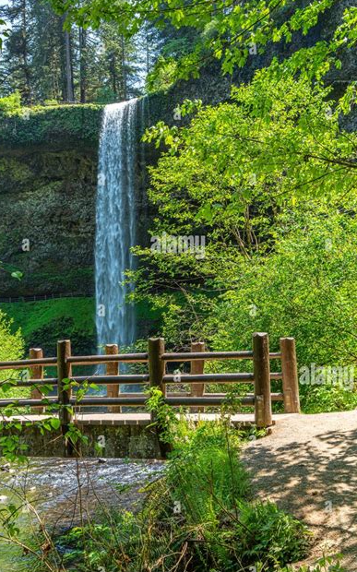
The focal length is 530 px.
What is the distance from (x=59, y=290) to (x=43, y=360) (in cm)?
2246

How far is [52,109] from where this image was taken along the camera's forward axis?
29113 millimetres

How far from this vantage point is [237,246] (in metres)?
16.3

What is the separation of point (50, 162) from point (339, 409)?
2497cm

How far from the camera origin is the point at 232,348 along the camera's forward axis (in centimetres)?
1182

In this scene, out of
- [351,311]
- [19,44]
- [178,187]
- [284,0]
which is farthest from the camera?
[19,44]

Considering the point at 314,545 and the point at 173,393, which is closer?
the point at 314,545

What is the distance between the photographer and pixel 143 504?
5.94 metres

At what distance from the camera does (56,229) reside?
1207 inches

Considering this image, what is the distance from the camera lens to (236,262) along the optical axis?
15.5m

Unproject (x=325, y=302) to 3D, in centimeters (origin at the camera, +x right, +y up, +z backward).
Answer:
(275, -30, -998)

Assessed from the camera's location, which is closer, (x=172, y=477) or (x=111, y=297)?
(x=172, y=477)

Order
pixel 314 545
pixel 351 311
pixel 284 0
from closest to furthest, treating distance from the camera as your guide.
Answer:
1. pixel 314 545
2. pixel 284 0
3. pixel 351 311

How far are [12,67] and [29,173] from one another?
14.2 m

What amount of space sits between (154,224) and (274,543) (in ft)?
80.4

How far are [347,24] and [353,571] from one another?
248 inches

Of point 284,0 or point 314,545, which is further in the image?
point 284,0

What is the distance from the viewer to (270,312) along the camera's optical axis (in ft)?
35.9

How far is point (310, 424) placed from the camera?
7.67 metres

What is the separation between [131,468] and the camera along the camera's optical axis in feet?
34.5

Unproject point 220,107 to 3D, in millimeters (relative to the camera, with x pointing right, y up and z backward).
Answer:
(1123, 4723, -13886)

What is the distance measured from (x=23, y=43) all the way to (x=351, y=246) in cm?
3680

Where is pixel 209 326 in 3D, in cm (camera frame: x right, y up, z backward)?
(80, -101, -1349)
